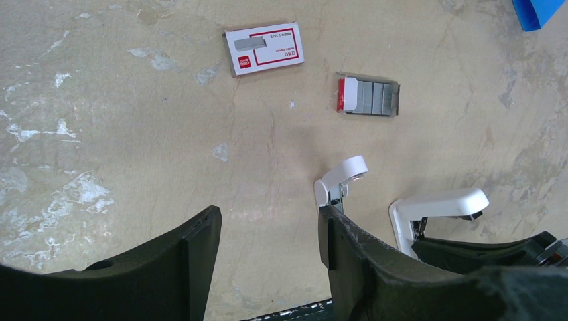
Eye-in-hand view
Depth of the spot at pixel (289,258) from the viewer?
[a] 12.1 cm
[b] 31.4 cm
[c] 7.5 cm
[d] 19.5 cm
b
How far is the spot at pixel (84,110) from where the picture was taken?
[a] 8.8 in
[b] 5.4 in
a
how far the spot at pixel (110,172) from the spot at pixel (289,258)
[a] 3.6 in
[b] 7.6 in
b
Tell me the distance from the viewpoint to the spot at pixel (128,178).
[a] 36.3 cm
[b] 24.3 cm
b
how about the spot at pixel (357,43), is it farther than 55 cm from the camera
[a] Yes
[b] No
b
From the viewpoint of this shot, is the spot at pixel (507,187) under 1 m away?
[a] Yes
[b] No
a
